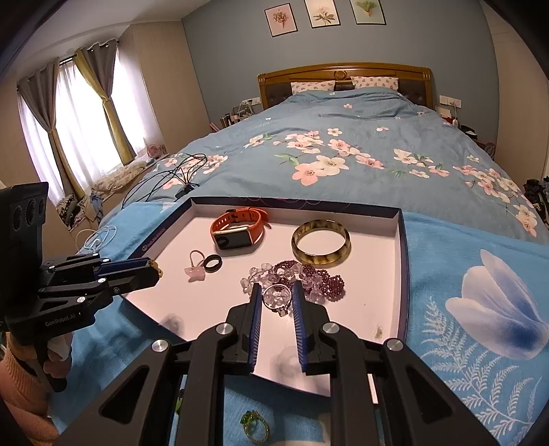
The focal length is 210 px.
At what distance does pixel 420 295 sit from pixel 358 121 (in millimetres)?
1040

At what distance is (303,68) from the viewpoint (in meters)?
1.603

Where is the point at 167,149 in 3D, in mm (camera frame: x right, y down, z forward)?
(-1274, -1040, 2104)

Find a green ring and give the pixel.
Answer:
[256, 425]

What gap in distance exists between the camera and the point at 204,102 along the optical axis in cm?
235.0

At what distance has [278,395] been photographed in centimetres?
11.7

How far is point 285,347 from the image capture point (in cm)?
14.6

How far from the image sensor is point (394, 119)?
92.4cm

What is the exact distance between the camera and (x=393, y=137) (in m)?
0.724

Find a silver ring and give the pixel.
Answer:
(276, 297)

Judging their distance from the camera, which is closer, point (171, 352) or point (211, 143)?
point (171, 352)

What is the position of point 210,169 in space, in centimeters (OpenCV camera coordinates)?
(-26.7, -27.7, 80.5)

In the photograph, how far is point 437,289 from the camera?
0.473 ft

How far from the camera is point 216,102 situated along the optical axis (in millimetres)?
2300

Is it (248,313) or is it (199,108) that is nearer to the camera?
(248,313)

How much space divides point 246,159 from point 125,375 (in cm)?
60.9

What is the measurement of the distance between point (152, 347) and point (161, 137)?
261.6cm

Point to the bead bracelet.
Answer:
(302,278)

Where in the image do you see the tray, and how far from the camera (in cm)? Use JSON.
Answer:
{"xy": [364, 309], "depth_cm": 15.5}

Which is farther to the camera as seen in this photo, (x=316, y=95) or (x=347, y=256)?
(x=316, y=95)

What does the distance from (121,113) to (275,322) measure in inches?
111.04
